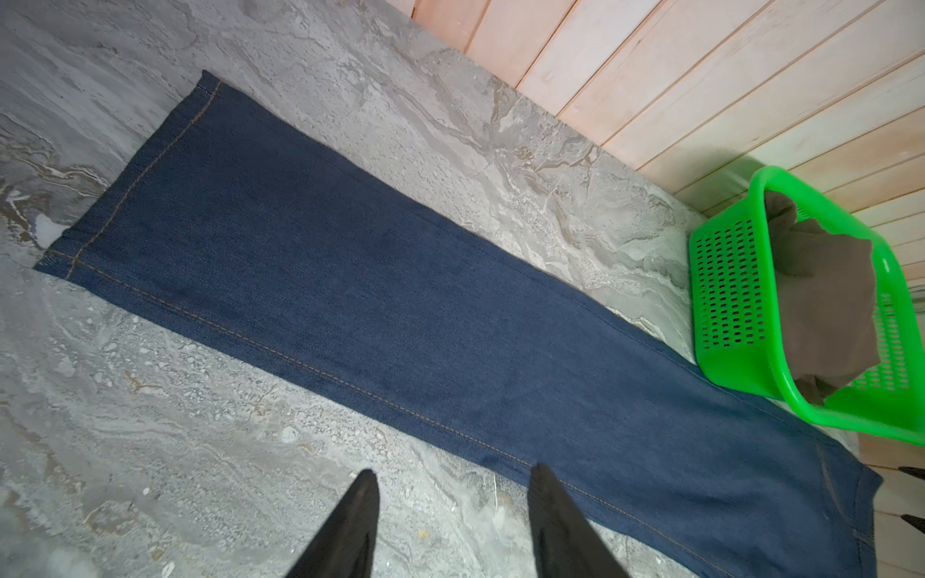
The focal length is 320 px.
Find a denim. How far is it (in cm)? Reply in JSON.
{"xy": [242, 237], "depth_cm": 23.3}
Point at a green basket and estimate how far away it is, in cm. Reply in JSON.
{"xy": [720, 254], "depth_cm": 38.6}
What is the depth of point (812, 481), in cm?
45.5
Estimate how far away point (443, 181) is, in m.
0.309
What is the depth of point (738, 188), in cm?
45.6
